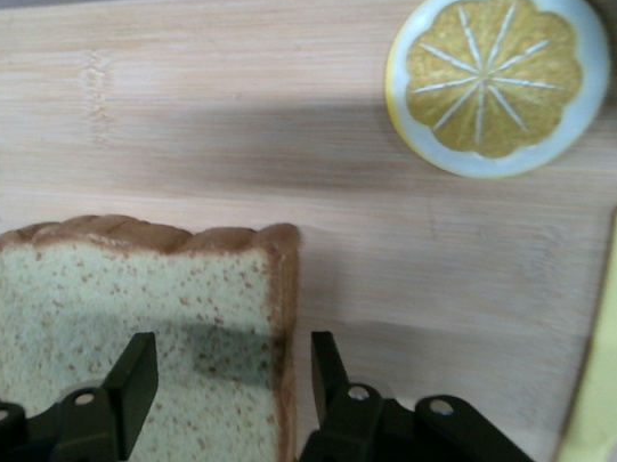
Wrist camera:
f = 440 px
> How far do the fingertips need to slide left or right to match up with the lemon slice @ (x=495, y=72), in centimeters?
That's 7.8 centimeters to the right.
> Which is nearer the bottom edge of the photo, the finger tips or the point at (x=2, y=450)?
The point at (x=2, y=450) is nearer the bottom of the photo than the finger tips.
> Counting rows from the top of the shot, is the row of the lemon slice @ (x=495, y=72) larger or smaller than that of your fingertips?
The row number is smaller for the lemon slice @ (x=495, y=72).
